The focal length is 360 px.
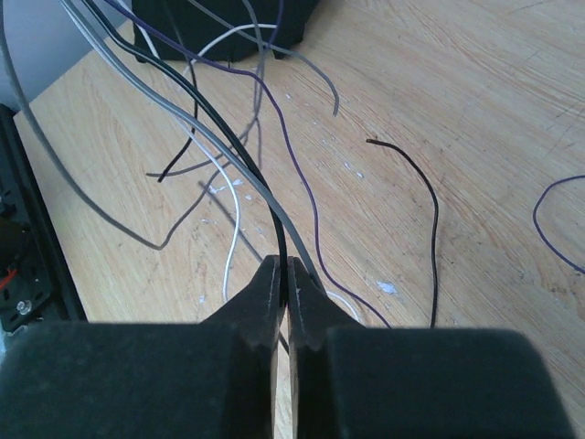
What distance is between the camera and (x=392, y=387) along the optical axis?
0.031 metres

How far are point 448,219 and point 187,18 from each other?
0.394 meters

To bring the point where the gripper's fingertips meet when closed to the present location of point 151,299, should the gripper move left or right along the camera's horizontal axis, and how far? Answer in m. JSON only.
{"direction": "left", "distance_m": 0.135}

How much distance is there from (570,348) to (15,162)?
671 millimetres

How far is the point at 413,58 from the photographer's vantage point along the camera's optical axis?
1.180 feet

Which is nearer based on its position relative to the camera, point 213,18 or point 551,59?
point 551,59

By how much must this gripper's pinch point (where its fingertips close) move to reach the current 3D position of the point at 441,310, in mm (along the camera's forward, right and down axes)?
(116, 115, 48)

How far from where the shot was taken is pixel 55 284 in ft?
1.280

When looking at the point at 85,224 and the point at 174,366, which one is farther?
the point at 85,224

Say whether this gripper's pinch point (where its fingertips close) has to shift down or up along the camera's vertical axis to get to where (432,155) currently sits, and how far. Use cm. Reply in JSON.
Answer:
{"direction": "up", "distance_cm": 7.6}

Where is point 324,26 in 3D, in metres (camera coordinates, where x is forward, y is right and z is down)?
(0.418, 0.035, -0.228)

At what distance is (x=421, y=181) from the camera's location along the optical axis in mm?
308

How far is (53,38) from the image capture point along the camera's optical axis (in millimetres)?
595

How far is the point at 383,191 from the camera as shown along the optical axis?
316 mm

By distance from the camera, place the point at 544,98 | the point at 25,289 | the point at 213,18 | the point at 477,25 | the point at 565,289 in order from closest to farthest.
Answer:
the point at 565,289
the point at 544,98
the point at 477,25
the point at 25,289
the point at 213,18

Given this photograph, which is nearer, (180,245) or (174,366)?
(174,366)

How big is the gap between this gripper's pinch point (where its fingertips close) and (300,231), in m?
0.178

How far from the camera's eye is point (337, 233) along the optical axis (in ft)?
1.032

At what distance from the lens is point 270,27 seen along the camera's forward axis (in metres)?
0.408

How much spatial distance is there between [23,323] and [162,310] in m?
0.174

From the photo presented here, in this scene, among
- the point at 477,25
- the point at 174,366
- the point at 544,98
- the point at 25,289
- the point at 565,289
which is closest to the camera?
the point at 174,366

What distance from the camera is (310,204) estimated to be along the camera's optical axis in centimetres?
33.5

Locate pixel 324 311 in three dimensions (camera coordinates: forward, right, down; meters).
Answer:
(0.088, 0.007, 0.022)

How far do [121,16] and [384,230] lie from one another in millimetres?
607

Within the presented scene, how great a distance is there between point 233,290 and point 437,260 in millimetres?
176

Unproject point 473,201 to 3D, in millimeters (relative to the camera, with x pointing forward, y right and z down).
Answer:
(288, 144, -16)

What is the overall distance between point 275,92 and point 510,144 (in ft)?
0.792
